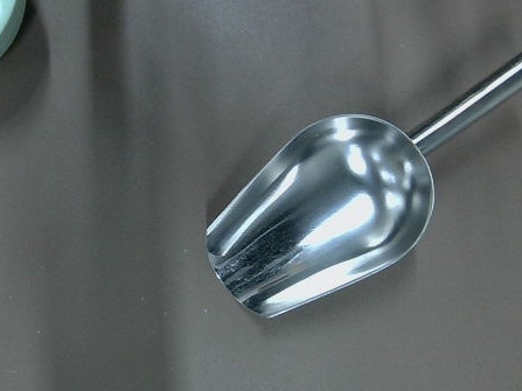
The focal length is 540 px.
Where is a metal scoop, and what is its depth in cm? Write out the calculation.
Pixel: (336, 208)
Endpoints: (361, 115), (421, 234)
Apparent size = √((421 - 361)² + (234 - 115)²) = 133 px
True size ≈ 7.9 cm
Distance = focal length · true size / apparent size = 540 · 7.9 / 133 = 32.1 cm
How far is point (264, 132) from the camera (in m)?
0.367
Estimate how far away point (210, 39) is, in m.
0.372
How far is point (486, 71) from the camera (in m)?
0.362
